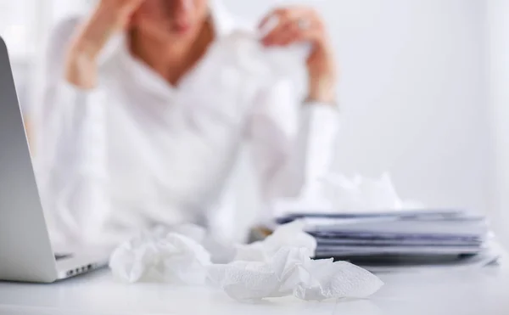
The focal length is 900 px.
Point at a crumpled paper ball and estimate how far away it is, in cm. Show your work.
Location: (294, 278)
Edges: (209, 276), (383, 283)
Apparent size = sqrt((383 - 209)**2 + (283 - 276)**2) = 174 px
Physical size ~ 16.0 cm
Depth = focal length * physical size / apparent size = 900 * 16.0 / 174 = 82.8 cm
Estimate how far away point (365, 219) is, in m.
1.004
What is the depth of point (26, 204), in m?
0.873
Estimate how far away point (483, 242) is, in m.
1.013
